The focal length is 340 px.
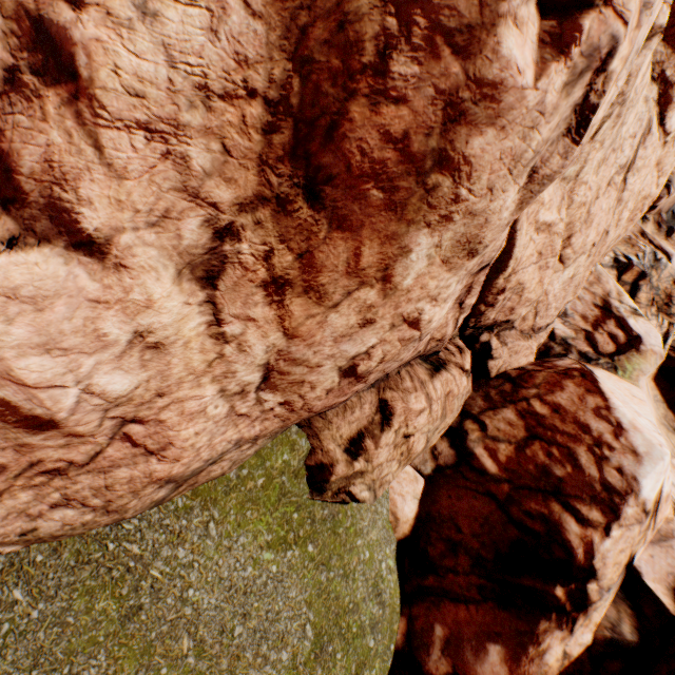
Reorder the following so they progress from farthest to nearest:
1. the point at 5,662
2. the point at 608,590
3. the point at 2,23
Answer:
1. the point at 608,590
2. the point at 5,662
3. the point at 2,23

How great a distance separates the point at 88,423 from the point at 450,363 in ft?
14.4

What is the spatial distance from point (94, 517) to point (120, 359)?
1.72 meters

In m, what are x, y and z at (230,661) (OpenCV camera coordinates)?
(-1.04, 3.14, 3.27)

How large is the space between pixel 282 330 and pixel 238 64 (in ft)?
5.04

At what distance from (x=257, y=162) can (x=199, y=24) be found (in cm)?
63

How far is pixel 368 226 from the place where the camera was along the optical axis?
2107mm

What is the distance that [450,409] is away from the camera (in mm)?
5004

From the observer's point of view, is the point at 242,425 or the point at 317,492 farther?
the point at 317,492

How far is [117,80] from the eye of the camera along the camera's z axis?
1.57m

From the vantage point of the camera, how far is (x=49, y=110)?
161cm

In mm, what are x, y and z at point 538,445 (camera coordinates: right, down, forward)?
(2907, 1564, 4883)

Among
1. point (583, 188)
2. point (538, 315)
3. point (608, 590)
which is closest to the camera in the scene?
point (608, 590)

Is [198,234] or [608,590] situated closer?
[198,234]

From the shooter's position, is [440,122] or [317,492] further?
[317,492]

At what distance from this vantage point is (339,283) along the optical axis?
237cm

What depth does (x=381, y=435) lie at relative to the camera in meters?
4.00

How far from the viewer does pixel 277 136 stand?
5.94 feet

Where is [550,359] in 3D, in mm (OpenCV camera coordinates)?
(4110, 418, 6527)

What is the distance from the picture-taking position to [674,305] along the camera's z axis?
9.21 metres

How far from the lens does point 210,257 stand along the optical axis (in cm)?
203

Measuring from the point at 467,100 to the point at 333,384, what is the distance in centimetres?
226

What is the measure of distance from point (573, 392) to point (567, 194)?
299 cm
